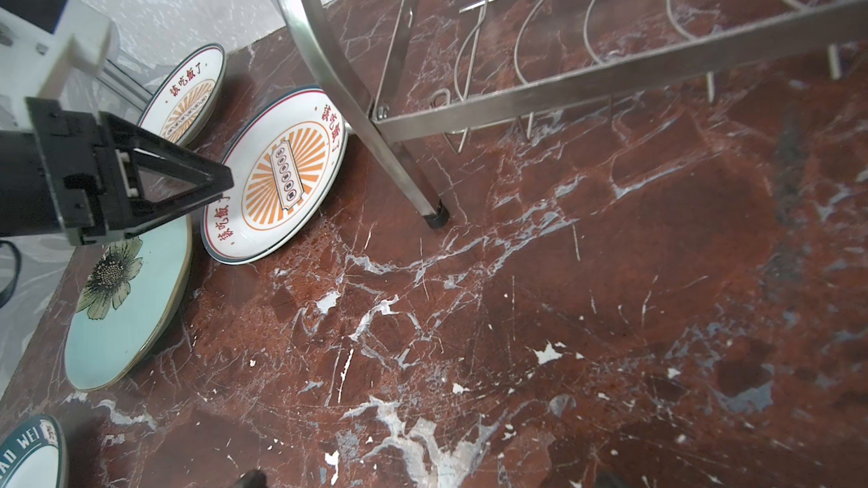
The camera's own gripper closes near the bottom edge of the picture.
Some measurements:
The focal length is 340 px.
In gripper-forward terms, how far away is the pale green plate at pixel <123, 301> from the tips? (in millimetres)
266 mm
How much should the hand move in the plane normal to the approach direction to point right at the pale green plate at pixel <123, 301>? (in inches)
13.4 in left, 3.5 in down
